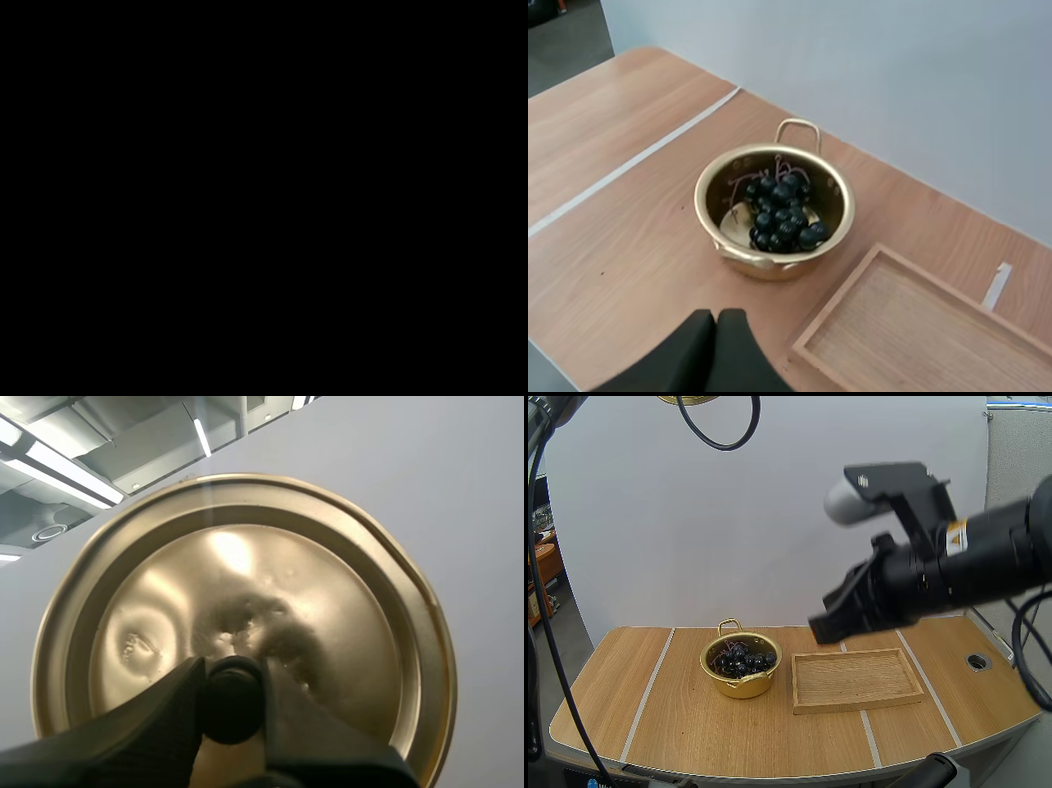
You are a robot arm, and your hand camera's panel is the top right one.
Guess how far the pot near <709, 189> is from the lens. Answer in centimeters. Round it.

Around 46 cm.

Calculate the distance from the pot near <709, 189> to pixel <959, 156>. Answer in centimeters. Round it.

Around 30 cm.

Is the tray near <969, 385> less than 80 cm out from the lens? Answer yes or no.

Yes.

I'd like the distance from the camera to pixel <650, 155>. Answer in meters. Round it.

Around 0.58 m.

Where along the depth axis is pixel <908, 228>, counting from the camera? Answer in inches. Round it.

Around 21 in.

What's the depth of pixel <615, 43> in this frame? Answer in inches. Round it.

Around 33 in.

